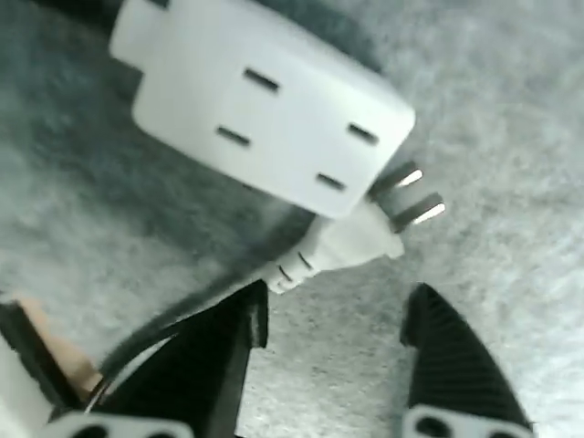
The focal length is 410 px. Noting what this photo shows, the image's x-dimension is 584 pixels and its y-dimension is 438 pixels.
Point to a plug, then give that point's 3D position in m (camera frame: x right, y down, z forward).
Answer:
(351, 241), at (0.013, 0.006, 0.116)

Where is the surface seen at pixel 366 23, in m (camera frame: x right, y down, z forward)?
(0.013, -0.042, 0.088)

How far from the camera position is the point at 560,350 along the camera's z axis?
0.164 meters

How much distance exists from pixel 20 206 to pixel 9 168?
1.1cm

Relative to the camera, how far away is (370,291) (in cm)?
13.3

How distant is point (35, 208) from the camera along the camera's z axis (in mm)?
104

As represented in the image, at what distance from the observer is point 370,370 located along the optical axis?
0.156 m

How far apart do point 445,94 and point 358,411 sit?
0.131 metres

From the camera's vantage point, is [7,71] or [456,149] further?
[456,149]

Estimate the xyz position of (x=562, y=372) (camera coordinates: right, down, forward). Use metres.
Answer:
(0.109, 0.065, 0.173)

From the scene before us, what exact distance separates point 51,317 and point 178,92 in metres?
0.090

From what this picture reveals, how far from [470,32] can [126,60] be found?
7.2 centimetres

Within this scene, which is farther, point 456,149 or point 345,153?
point 456,149

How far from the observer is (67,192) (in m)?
0.103

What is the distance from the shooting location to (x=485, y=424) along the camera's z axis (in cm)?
7.4

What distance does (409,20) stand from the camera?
0.290 feet

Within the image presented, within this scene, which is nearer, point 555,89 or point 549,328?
point 555,89

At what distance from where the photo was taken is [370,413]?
6.81 inches
